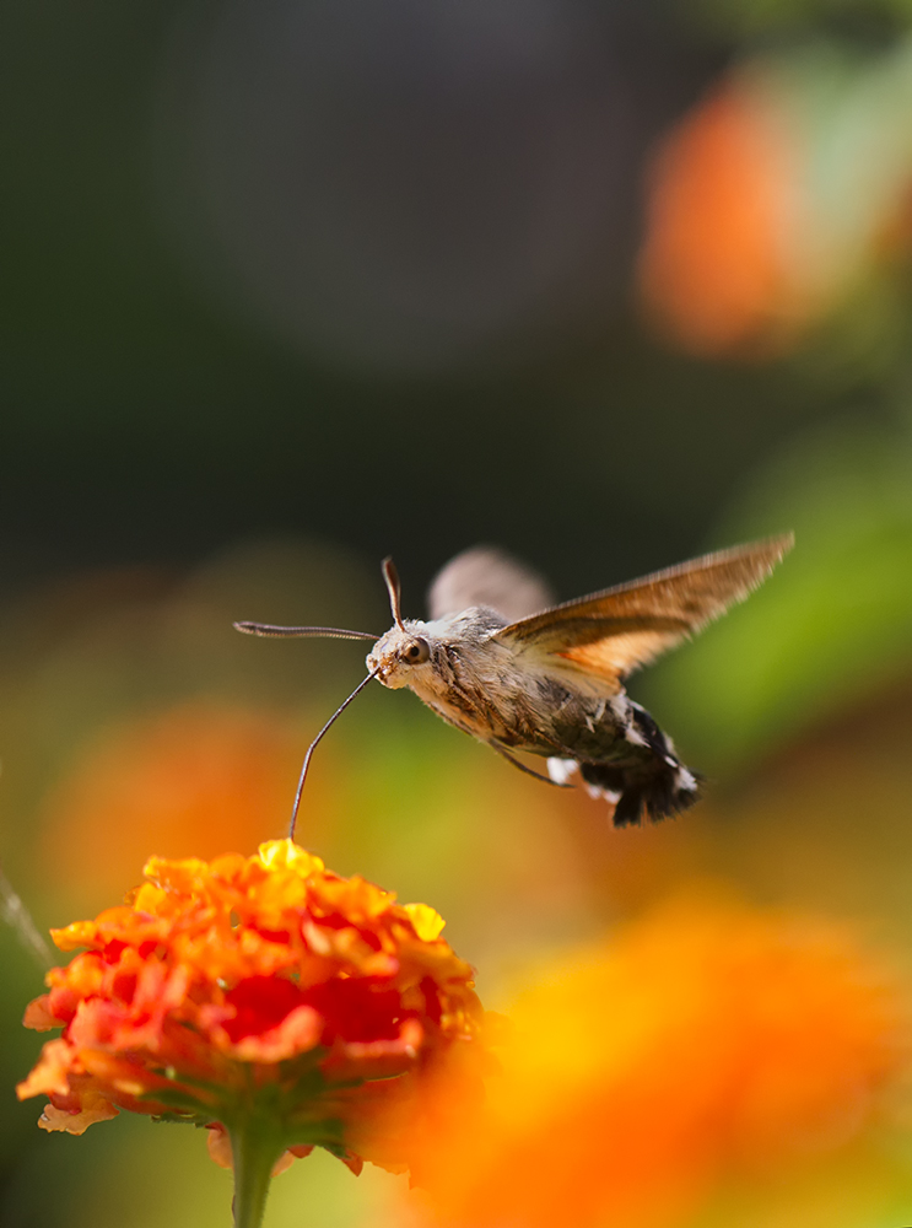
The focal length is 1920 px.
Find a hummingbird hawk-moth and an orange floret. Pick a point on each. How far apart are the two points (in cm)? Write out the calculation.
Hummingbird hawk-moth: at (554, 667), depth ≈ 16.2 cm
Orange floret: at (258, 1006), depth ≈ 13.0 cm
Difference in the image plane ≈ 3.1 cm
Depth difference = 16.2 - 13.0 = 3.2 cm
Distance = √(difference in the image plane² + depth difference²) = √(3.1² + 3.2²) = 4.5 cm
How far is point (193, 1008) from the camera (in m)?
0.130
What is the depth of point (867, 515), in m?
0.209
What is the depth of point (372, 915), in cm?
13.3
